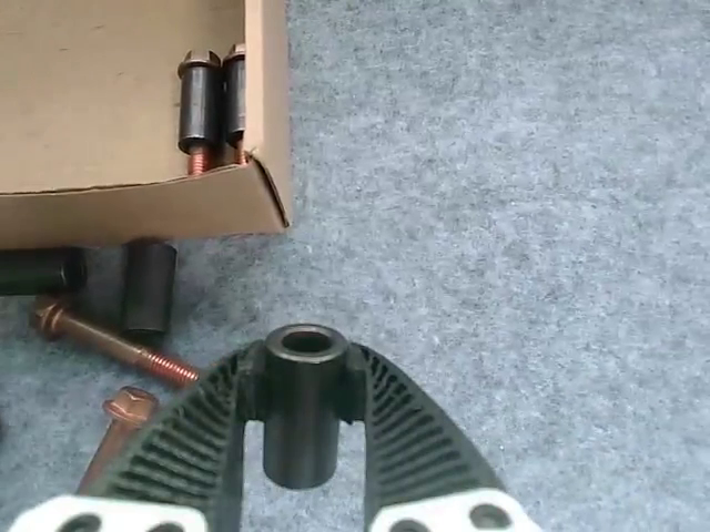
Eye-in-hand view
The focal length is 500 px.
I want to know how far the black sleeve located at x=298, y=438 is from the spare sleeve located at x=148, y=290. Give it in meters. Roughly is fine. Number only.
0.10

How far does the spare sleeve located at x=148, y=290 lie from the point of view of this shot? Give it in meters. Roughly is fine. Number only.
0.19

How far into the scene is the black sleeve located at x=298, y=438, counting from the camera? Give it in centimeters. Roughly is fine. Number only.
12

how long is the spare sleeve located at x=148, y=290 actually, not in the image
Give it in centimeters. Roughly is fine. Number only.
4

